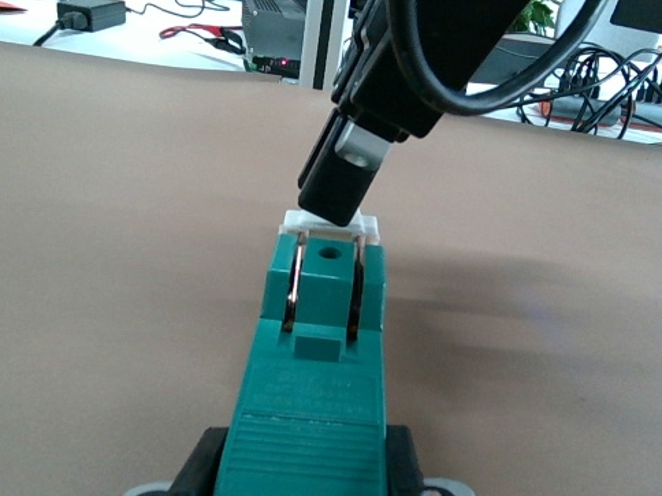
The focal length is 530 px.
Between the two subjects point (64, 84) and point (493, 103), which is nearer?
point (493, 103)

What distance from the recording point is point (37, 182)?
0.302 metres

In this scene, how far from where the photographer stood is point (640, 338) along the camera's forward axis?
25.1 centimetres

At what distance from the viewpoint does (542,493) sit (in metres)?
0.168

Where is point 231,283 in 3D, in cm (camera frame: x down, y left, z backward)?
(1.6, 4.6, -24.4)

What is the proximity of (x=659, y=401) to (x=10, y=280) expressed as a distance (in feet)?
0.906

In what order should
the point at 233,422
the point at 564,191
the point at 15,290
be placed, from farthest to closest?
the point at 564,191, the point at 15,290, the point at 233,422

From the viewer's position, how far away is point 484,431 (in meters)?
0.188

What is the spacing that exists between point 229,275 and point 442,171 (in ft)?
0.728

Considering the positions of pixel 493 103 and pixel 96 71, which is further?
pixel 96 71

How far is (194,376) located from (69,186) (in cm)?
17.1

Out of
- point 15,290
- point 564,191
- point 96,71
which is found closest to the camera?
point 15,290

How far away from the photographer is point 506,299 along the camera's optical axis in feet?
0.871

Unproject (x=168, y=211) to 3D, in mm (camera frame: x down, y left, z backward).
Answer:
(-20, 90, -295)

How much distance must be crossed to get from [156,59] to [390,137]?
1.613 ft

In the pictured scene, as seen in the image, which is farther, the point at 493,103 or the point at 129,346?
the point at 129,346

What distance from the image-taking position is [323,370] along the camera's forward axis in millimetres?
159

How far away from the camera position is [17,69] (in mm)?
479

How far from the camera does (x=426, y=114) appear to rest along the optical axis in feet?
0.545

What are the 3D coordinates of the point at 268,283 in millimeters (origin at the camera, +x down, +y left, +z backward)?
(12, 21, -177)

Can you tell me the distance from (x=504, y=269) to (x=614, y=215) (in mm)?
149

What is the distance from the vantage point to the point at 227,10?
953 mm

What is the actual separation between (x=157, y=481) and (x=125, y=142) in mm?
273
